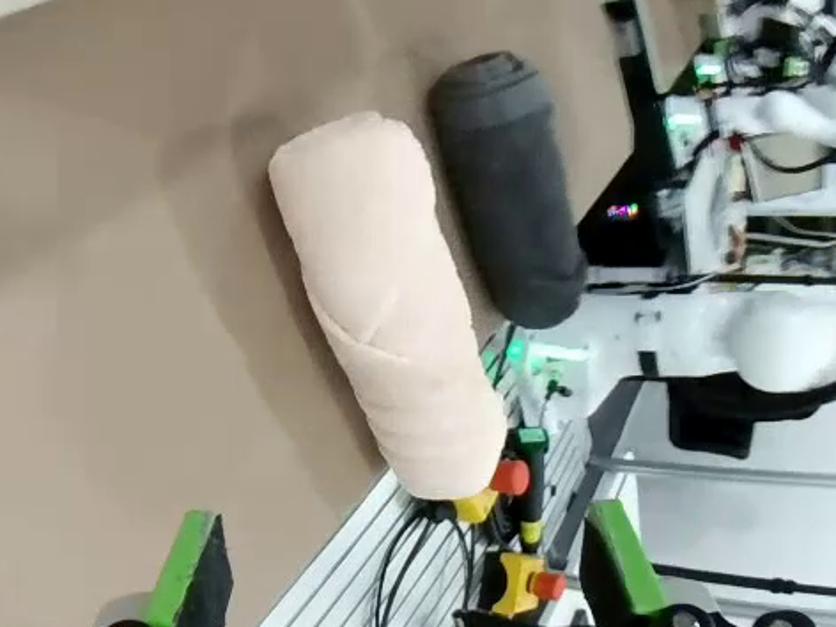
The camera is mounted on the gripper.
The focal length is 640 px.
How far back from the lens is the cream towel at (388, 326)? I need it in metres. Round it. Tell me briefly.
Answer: The cream towel at (388, 326) has a depth from the camera of 0.31 metres.
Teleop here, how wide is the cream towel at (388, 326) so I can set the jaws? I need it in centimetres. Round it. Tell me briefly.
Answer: A grasp on the cream towel at (388, 326) requires a jaw opening of about 8 centimetres.
